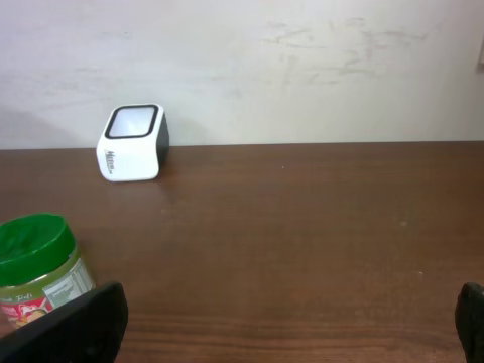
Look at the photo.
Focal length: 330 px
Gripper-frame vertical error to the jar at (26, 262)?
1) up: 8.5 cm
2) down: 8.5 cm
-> 2) down: 8.5 cm
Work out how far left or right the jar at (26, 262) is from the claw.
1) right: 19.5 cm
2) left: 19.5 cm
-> 2) left: 19.5 cm
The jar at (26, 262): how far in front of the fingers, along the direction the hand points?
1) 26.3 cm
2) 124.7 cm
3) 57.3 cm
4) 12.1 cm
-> 4) 12.1 cm
